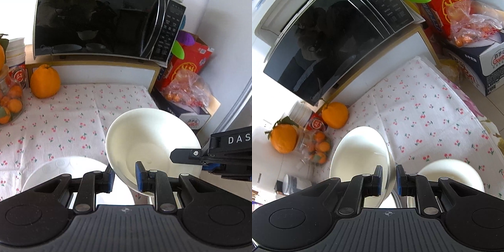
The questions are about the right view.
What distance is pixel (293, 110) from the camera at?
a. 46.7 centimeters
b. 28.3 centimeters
a
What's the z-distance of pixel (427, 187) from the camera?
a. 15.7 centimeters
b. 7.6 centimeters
b
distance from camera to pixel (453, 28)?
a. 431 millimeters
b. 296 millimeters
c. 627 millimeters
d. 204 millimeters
a
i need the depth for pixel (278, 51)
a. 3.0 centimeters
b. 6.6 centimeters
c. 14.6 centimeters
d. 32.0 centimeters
d
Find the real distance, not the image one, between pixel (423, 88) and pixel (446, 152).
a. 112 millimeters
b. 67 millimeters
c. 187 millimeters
c
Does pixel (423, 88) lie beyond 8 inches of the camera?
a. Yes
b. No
a
